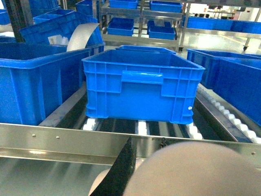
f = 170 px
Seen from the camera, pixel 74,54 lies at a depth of 56.5 centimetres.
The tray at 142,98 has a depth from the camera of 46.5 centimetres.
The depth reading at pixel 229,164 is 6.4 centimetres.
